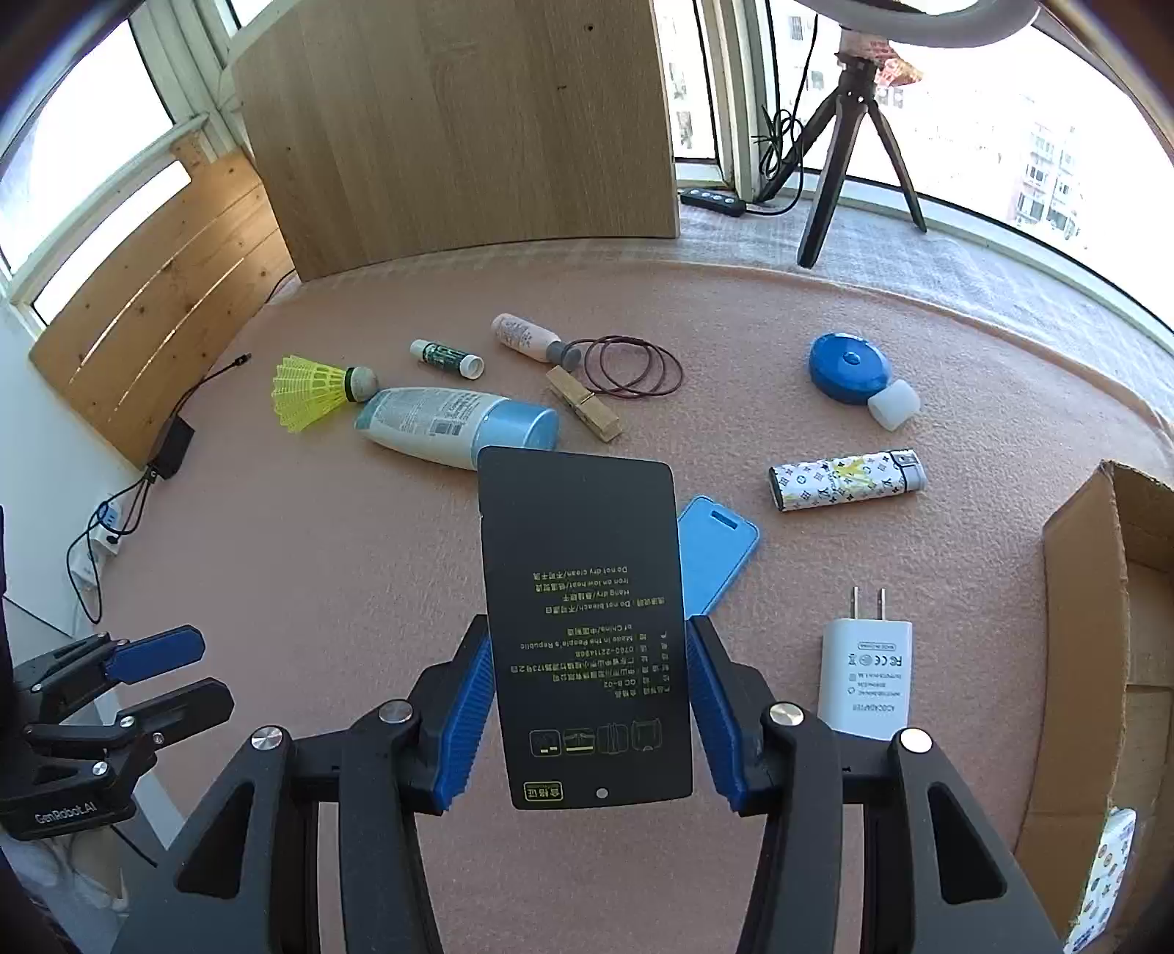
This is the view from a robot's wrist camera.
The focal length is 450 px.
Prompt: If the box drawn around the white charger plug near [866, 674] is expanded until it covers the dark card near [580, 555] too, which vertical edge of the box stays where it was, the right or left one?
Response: right

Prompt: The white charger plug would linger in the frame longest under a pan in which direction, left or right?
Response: right

